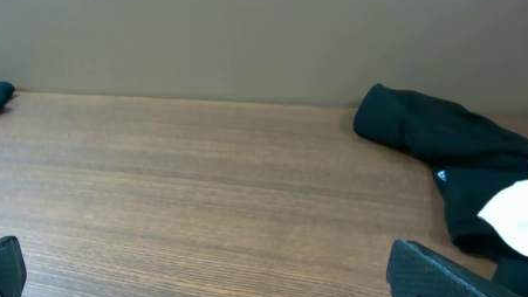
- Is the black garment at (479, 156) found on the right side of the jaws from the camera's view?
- yes
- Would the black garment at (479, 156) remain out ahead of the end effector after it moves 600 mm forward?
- no
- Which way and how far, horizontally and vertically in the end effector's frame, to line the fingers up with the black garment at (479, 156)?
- right 277 mm, down 129 mm
